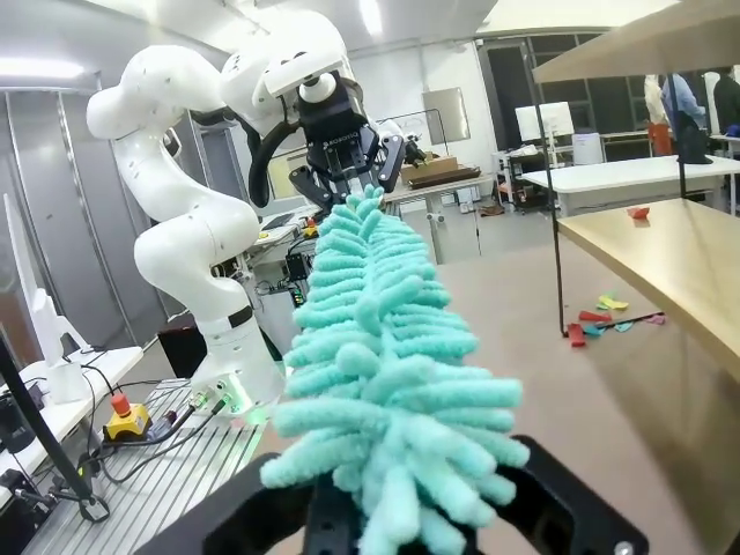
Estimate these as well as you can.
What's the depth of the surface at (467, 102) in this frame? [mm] about 5481mm
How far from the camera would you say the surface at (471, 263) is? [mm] about 884mm
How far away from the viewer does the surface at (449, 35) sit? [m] about 4.927m
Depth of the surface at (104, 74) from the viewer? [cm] about 297.3cm
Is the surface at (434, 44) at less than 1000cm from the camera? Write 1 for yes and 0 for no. 1
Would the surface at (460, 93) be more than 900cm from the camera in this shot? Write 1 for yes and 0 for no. 0
